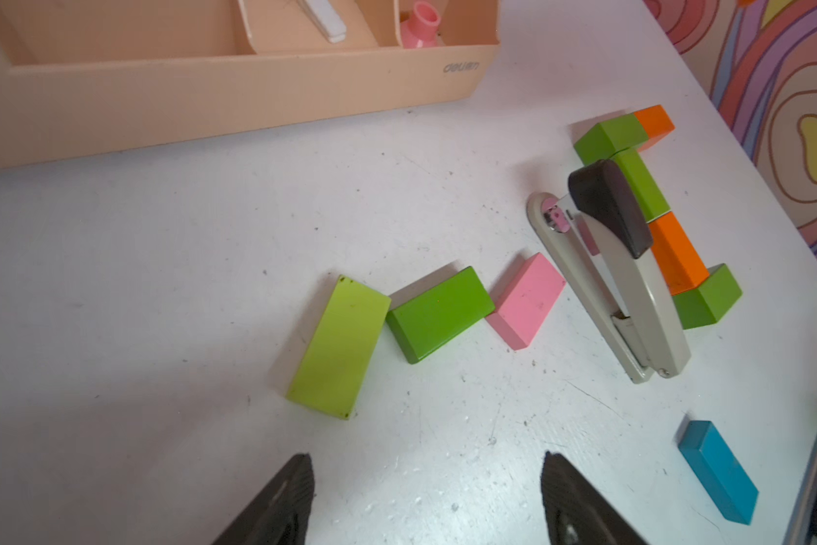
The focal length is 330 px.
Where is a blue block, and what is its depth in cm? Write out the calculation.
Location: (717, 471)
Opposite edges: (702, 484), (737, 460)
Size in pixels = √((737 - 702)² + (484 - 460)²) = 42 px
Real size ≈ 3.0 cm
Distance from the camera = focal length · real size / size in pixels = 330 · 3.0 / 42 = 23.6 cm
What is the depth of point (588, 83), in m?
0.34
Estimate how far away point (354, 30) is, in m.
0.19
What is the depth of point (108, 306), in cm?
13.6
